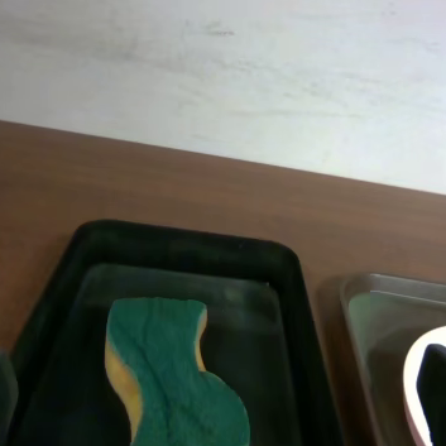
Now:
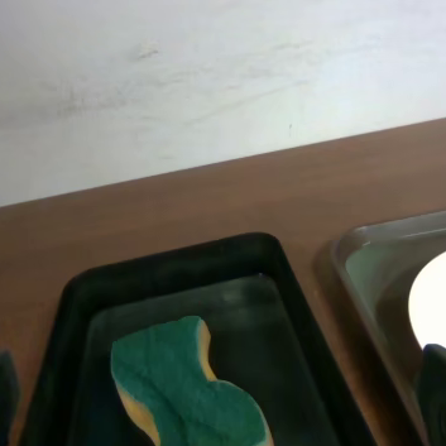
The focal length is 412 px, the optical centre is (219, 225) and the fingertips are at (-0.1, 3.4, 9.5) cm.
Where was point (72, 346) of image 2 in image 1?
[69, 289]
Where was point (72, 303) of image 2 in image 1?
[79, 246]
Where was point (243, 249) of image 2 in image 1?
[260, 254]
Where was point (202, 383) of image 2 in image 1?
[195, 370]
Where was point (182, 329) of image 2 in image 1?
[186, 310]
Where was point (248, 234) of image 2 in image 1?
[271, 242]
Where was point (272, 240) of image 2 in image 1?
[292, 256]
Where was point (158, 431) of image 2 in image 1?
[142, 402]
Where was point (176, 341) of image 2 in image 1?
[178, 320]
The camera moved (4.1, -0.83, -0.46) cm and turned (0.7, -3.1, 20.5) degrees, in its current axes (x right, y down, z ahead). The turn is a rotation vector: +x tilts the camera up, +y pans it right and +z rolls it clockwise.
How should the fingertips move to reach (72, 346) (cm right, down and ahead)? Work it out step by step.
In image 1: (69, 289)
Lens distortion: small
Without the rotation = (69, 289) rotated by (-0.7, 3.1, -20.5) degrees = (125, 337)
Shift in x = 125 − 72 = 53 px
Pixels from centre = 125 − 219 = -94 px
Depth = (focal length × move right − pixels from centre × move ahead) ÷ shift = (412 × 4.1 − (-94) × (-0.46)) ÷ 53 = (1689.2 − 43.24) ÷ 53 = 1645.96 ÷ 53 = 31.1 cm
Right of the camera = (x − centre x) × depth ÷ focal length = (72 − 219) × 31.1 ÷ 412 = -11.1 cm
Down from the camera = (y − centre y) × depth ÷ focal length = (346 − 225) × 31.1 ÷ 412 = 9.1 cm
Offset = (right, down, depth) − fingertips = (-11.1, 9.1, 31.1) − (-0.1, 3.4, 9.5) = (-11.0, 5.7, 21.6) cm
Between the fingers? no
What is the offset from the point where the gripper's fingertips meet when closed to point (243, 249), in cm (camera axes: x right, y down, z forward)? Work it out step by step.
In image 1: (260, 254)
Lens distortion: small
Without the rotation = (260, 254) rotated by (-0.7, 3.1, -20.5) degrees = (291, 239)
Shift in x = 291 − 243 = 48 px
Pixels from centre = 291 − 219 = 72 px
Depth = (focal length × move right − pixels from centre × move ahead) ÷ shift = (412 × 4.1 − 72 × (-0.46)) ÷ 48 = (1689.2 − (-33.12)) ÷ 48 = 1722.32 ÷ 48 = 35.9 cm
Right of the camera = (x − centre x) × depth ÷ focal length = (243 − 219) × 35.9 ÷ 412 = 2.1 cm
Down from the camera = (y − centre y) × depth ÷ focal length = (249 − 225) × 35.9 ÷ 412 = 2.1 cm
Offset = (right, down, depth) − fingertips = (2.1, 2.1, 35.9) − (-0.1, 3.4, 9.5) = (2.2, -1.3, 26.4) cm
Between the fingers? no
